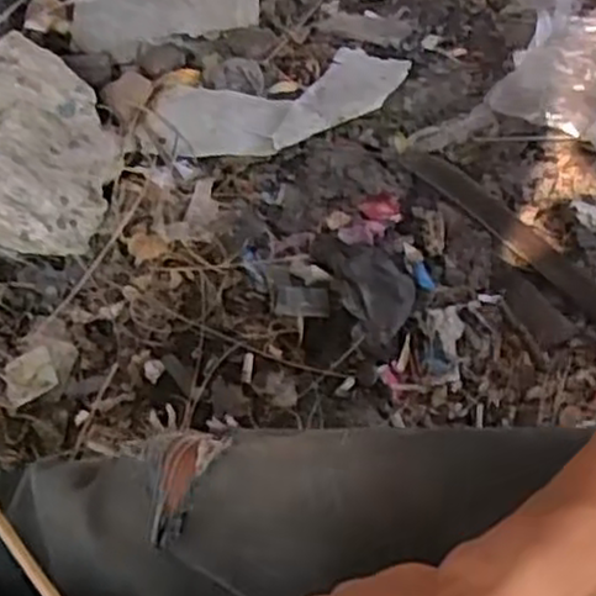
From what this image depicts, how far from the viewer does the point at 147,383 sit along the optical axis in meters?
0.88

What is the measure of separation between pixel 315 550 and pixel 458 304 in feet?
1.32

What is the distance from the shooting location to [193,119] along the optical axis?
103.1cm

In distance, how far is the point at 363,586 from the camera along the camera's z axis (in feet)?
1.39

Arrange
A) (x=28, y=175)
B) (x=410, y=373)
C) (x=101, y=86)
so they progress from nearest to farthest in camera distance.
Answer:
(x=410, y=373) → (x=28, y=175) → (x=101, y=86)

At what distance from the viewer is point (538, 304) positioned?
0.84 m

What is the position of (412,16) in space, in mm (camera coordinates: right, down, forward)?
(140, -343, 1077)

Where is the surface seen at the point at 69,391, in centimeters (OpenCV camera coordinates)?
(-21.5, 8.8, 87.8)

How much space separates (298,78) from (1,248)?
0.38 m

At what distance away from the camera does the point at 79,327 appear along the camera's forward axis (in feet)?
3.02

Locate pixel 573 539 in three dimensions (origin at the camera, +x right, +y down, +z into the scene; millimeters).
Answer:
(113, 99, 367)

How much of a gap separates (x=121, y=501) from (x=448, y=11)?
0.76 meters

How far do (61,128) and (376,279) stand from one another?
38.4cm

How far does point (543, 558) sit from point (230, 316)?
0.56 metres

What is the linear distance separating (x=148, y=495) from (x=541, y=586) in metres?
0.25

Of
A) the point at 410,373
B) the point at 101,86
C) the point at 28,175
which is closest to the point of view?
the point at 410,373

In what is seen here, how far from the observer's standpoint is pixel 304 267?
2.941 feet

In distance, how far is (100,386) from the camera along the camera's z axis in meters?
0.88

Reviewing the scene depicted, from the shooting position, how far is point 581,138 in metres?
0.94

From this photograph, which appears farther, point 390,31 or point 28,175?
point 390,31

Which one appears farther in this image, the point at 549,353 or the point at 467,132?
the point at 467,132

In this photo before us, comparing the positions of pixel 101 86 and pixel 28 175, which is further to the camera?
pixel 101 86

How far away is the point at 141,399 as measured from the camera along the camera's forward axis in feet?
2.83
